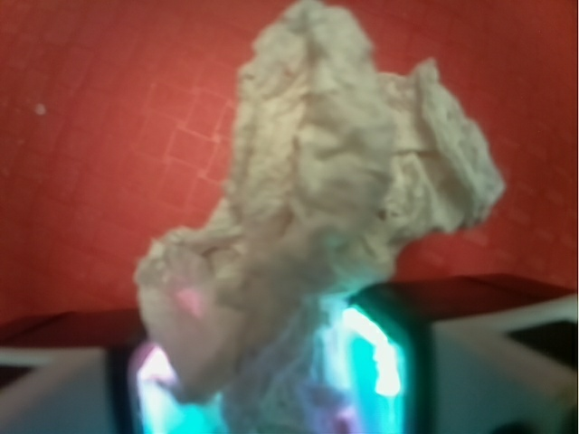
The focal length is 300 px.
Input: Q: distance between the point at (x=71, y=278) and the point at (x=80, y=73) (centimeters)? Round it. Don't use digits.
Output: Five centimetres.
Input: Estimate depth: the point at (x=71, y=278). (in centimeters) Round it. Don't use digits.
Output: Six centimetres.
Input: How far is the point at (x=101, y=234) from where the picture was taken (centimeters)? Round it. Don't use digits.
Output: Six centimetres.
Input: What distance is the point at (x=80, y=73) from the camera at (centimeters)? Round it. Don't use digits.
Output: Six centimetres.
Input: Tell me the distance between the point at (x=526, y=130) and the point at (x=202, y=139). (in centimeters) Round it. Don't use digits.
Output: Eight centimetres.
